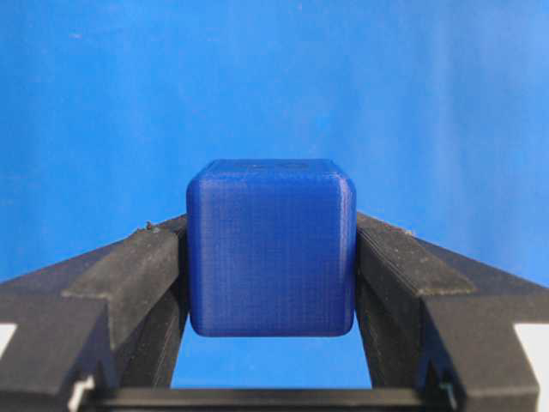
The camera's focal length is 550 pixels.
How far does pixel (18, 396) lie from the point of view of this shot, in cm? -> 8.5 cm
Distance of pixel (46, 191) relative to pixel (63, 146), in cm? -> 3.4 cm
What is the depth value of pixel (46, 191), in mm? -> 376 mm
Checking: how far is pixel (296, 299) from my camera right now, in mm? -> 132 mm
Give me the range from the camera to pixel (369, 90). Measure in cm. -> 37.2 cm
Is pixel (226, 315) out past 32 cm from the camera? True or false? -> False
